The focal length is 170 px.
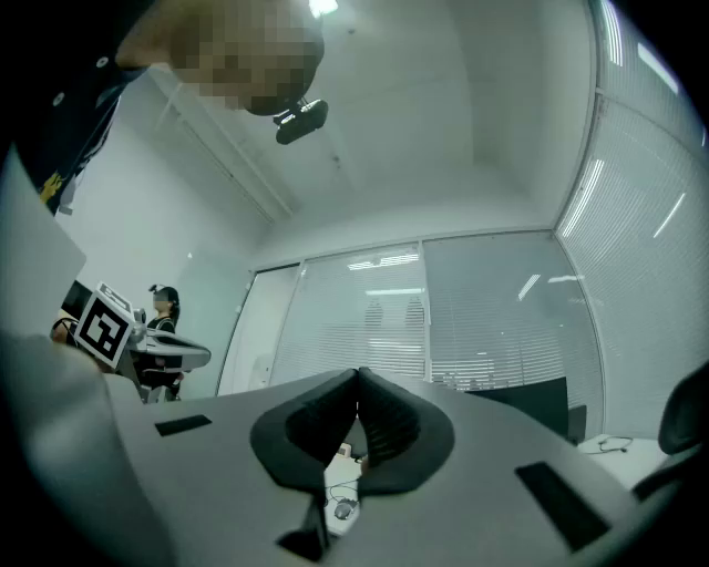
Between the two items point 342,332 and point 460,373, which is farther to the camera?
point 342,332

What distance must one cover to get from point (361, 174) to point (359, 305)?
1.953m

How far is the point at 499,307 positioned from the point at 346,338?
1.155 meters

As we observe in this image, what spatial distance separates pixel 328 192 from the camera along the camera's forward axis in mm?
2485

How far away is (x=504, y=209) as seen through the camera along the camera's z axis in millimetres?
1249

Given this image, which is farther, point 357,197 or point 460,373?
point 357,197

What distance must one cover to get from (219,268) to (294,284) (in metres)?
1.224

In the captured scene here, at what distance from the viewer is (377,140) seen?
180.0cm

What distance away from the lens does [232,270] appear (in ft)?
6.952

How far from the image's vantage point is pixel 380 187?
6.996ft

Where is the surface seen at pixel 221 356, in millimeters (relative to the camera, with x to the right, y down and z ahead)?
(-1791, 959, 1759)

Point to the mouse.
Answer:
(345, 511)

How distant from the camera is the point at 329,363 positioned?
123.7 cm

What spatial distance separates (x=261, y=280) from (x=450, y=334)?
7.795ft

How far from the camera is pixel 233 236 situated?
2.175m

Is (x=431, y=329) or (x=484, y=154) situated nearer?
(x=431, y=329)

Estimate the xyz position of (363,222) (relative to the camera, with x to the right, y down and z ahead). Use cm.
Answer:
(8.5, -71.4, 187.6)

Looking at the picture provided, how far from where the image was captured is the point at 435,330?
1067 mm
